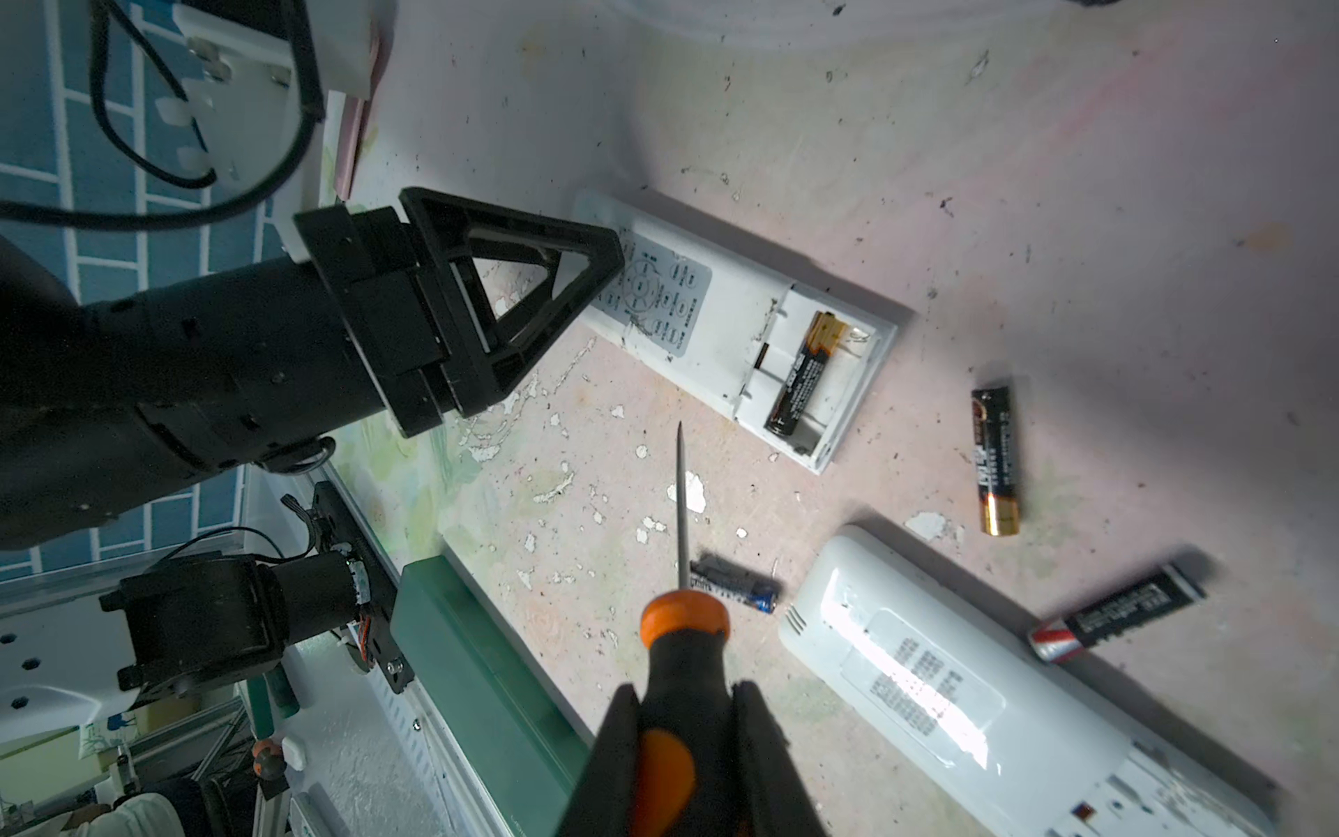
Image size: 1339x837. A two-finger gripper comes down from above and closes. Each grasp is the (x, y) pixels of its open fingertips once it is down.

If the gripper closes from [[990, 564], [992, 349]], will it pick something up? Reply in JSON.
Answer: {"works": true}

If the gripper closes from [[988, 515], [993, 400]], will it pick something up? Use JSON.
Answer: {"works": false, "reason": "too_narrow"}

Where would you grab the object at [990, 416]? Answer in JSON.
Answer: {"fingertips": [[937, 462], [1058, 457]]}

